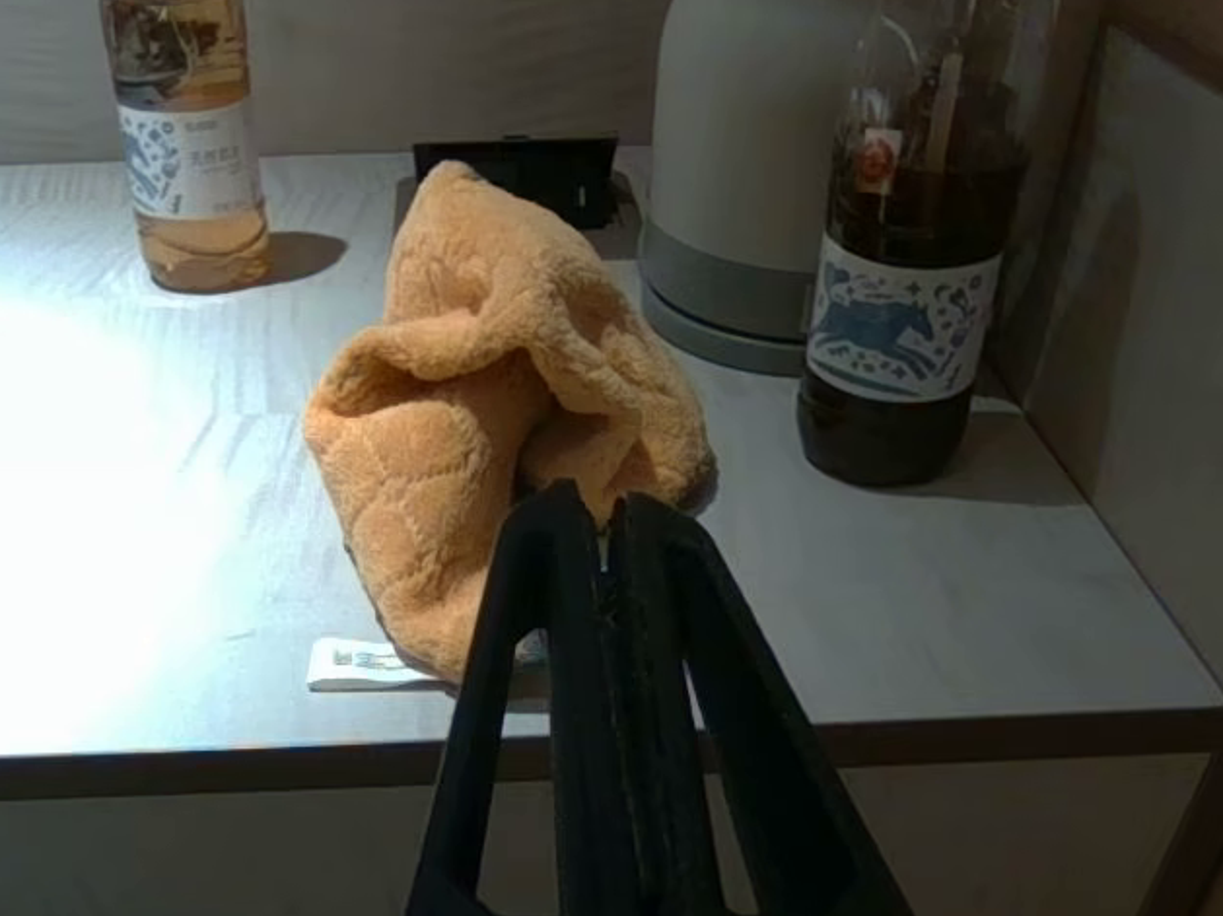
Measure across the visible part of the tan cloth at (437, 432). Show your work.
Physical size ≈ 13.0 cm
Endpoints: (336, 513), (616, 290)
Apparent size = √((616 − 336)² + (513 − 290)²) = 358 px
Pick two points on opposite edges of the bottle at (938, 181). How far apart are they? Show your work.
Physical size ≈ 6.0 cm
Endpoints: (833, 162), (1017, 196)
Apparent size = √((1017 − 833)² + (196 − 162)²) = 187 px
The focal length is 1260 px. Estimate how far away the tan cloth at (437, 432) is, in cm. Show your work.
Distance from the camera = focal length × physical size / apparent size = 1260 × 13.0 / 358 = 45.8 cm
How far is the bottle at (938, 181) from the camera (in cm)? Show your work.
Distance from the camera = focal length × physical size / apparent size = 1260 × 6.0 / 187 = 40.4 cm
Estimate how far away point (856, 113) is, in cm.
41.1
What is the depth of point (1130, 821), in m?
0.42
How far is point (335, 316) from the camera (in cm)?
60.5
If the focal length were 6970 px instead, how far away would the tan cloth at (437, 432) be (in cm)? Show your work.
Distance from the camera = focal length × physical size / apparent size = 6970 × 13.0 / 358 = 253.1 cm
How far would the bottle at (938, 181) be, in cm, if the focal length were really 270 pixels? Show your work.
Distance from the camera = focal length × physical size / apparent size = 270 × 6.0 / 187 = 8.7 cm
